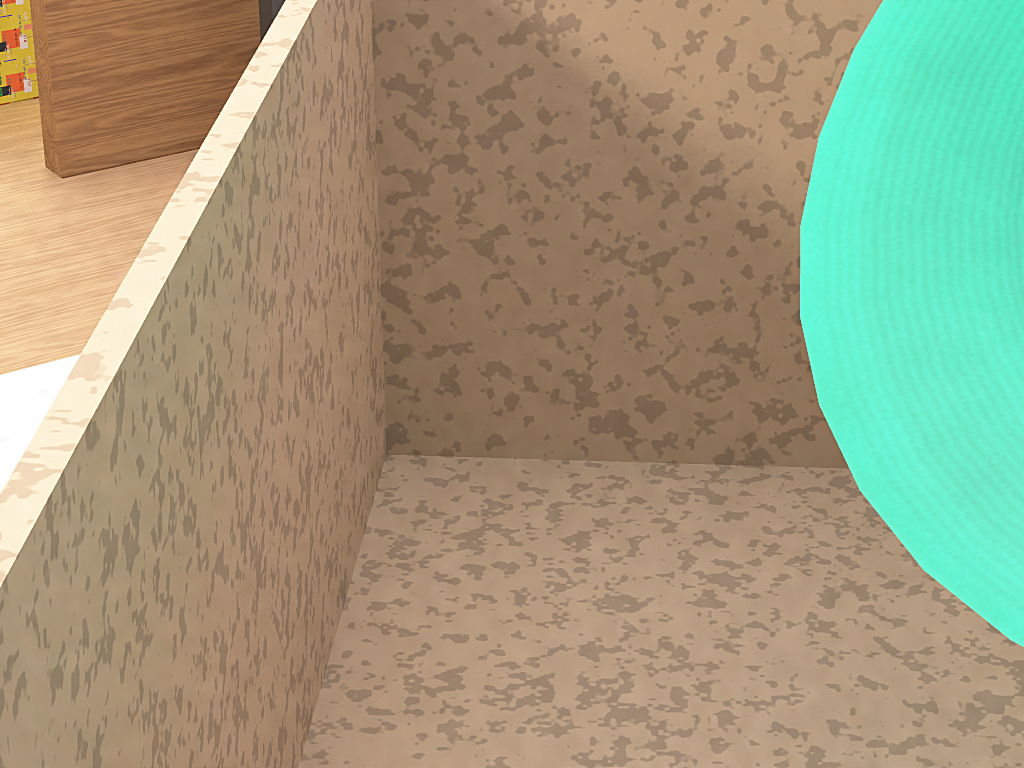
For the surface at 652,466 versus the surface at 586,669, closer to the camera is the surface at 586,669.
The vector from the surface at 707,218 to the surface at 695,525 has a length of 6.1 cm.
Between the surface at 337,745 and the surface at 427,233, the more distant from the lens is the surface at 427,233.
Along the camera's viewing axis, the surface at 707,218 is 48.1 cm out.
